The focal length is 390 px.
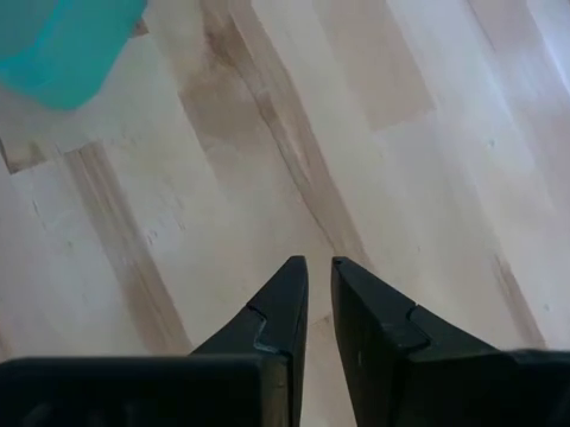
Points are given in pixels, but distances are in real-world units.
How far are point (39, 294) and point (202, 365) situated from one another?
18.2 centimetres

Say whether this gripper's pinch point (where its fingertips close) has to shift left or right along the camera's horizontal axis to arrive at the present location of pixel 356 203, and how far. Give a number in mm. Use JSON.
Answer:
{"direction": "right", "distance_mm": 27}

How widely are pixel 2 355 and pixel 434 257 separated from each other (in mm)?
217

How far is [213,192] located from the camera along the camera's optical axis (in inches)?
7.79

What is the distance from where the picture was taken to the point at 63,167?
0.619ft

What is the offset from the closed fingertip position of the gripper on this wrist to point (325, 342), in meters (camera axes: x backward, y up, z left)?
(-0.090, -0.048, -0.009)

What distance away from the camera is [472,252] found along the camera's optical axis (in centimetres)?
21.6

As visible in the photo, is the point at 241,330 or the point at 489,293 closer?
the point at 241,330

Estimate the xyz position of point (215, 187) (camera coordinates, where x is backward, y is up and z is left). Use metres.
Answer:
(-0.198, 0.013, 0.035)

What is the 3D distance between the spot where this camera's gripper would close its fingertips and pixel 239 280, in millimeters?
94

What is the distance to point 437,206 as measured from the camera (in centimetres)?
21.6

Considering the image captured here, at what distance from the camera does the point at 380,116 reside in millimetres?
216

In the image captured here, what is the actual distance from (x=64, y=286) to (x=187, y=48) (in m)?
0.13

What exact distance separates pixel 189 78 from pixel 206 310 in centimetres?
11.9

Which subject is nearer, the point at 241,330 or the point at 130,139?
the point at 241,330

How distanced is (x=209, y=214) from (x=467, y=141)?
0.498 feet

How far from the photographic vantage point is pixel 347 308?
9.3cm

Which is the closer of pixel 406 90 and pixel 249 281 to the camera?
pixel 249 281

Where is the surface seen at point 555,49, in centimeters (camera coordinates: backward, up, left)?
(-23.8, 10.3, -16.9)

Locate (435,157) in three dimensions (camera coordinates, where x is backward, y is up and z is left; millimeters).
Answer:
(-218, 32, -85)

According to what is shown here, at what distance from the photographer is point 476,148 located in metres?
0.22

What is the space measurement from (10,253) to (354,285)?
0.563 ft

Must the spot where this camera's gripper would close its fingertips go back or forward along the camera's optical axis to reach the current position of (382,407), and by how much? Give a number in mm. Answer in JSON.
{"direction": "back", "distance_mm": 37}

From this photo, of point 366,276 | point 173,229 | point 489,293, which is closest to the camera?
point 366,276

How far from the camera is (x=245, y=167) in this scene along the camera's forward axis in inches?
7.94

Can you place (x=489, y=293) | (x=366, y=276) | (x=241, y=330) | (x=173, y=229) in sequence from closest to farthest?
(x=241, y=330)
(x=366, y=276)
(x=173, y=229)
(x=489, y=293)

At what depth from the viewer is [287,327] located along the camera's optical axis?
6.8cm
